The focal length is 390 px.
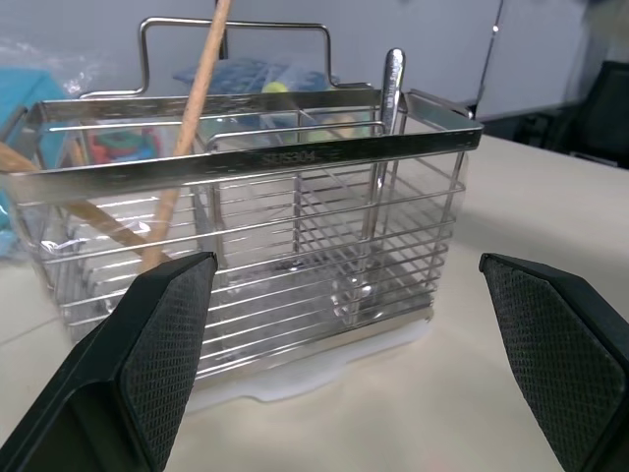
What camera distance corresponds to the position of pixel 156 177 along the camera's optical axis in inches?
5.47

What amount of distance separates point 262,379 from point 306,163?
13.0cm

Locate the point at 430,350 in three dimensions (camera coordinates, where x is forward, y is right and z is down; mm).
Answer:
(249, 73, 72)

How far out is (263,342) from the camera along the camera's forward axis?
0.730 ft

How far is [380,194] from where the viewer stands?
8.06 inches

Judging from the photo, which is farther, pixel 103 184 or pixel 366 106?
pixel 366 106

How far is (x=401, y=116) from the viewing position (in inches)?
9.19

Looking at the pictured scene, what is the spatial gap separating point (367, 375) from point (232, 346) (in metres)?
0.08

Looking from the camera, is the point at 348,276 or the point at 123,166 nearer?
the point at 123,166

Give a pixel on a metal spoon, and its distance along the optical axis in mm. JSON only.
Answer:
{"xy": [393, 109], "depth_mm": 229}

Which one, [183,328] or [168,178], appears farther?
[168,178]

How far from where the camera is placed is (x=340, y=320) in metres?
0.24

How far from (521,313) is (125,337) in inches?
3.08

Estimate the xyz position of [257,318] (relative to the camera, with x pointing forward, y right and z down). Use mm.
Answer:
(214, -32, 44)

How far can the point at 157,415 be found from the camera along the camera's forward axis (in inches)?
2.59

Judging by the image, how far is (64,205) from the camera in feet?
0.43

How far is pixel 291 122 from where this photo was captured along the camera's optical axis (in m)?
0.24

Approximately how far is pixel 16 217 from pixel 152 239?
0.05 m
